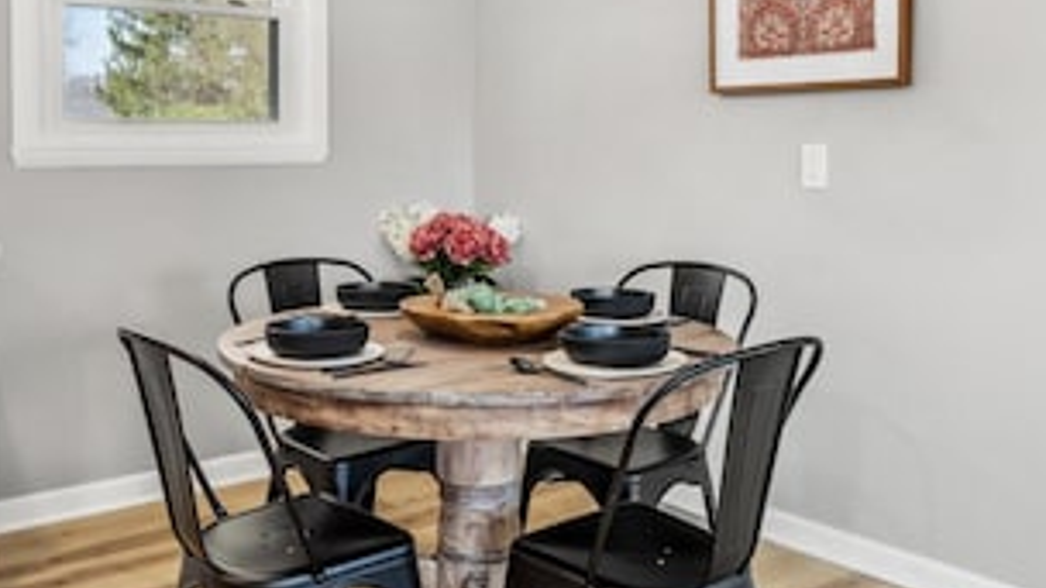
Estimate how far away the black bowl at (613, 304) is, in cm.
261.1
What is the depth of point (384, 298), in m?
2.844
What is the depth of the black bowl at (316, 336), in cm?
217.0
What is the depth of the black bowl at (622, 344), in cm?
210.2
